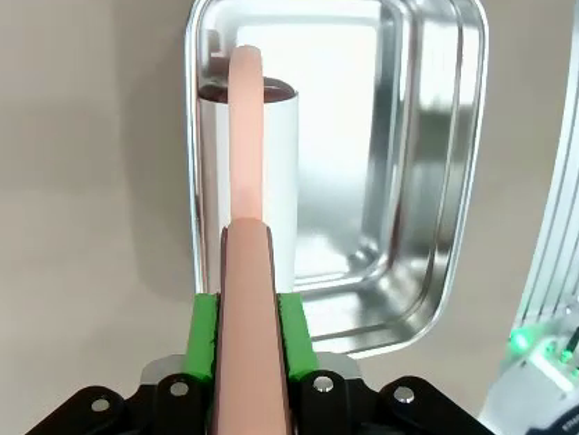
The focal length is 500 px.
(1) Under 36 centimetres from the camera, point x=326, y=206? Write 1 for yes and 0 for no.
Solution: 1
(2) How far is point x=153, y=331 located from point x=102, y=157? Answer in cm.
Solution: 10.7 centimetres.
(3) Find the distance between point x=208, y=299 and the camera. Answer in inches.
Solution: 5.8 inches.
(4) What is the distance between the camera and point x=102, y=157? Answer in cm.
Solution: 22.8 centimetres.
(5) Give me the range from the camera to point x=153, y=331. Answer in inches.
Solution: 10.9 inches.
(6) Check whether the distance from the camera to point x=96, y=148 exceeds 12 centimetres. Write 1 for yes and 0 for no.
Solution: 1
